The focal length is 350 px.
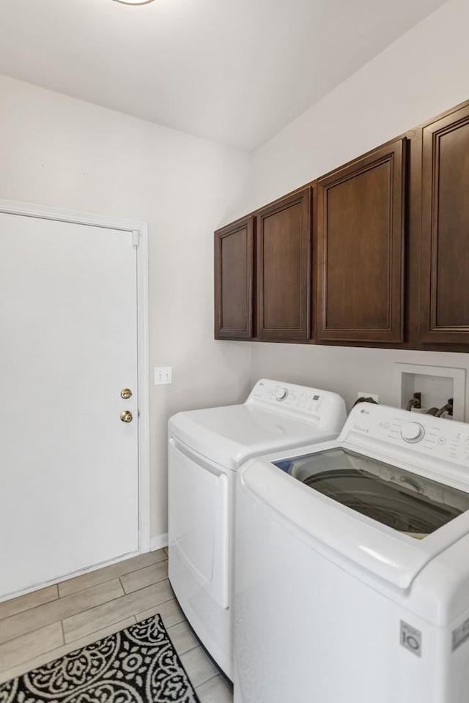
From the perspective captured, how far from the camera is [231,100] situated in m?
1.97

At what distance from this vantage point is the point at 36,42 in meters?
1.56

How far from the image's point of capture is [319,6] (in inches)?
54.8

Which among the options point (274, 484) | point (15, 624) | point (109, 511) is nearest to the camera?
point (274, 484)

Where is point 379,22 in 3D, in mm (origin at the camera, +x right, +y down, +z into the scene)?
(614, -1398, 1481)

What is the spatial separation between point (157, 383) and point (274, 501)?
137cm

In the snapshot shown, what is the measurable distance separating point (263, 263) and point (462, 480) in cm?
133

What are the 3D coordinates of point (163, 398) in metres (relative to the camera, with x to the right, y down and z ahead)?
(-0.46, 0.31, 2.28)

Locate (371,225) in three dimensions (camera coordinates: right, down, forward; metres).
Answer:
(0.52, -0.47, 1.32)

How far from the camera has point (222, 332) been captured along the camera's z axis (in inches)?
91.9

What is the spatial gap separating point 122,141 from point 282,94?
0.96 m

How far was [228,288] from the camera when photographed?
2248 millimetres

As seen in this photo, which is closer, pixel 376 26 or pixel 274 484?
pixel 274 484

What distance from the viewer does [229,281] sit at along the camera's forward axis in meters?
2.24

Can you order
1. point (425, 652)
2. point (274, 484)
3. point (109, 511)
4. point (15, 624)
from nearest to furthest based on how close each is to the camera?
point (425, 652) < point (274, 484) < point (15, 624) < point (109, 511)

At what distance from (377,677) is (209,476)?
84 cm

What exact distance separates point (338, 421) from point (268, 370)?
90 centimetres

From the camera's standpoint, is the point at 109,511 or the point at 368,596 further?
the point at 109,511

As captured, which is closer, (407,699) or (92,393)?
(407,699)

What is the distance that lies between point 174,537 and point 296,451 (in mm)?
893

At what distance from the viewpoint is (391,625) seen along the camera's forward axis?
71cm

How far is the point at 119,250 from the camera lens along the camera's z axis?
6.84 ft

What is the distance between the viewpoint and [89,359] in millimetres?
2021
